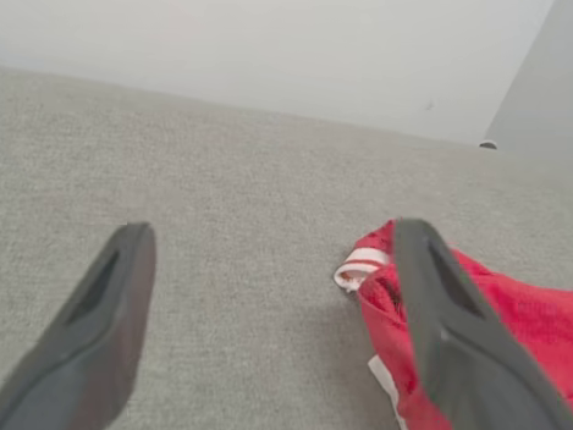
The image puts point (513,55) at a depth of 0.734 metres.
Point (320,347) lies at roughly 0.268 metres from the camera.
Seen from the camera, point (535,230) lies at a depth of 0.412 metres.
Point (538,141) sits 0.840 metres from the camera.
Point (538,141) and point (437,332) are 0.834 metres apart.
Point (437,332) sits 0.083 metres from the camera.
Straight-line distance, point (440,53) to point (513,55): 0.100 metres.
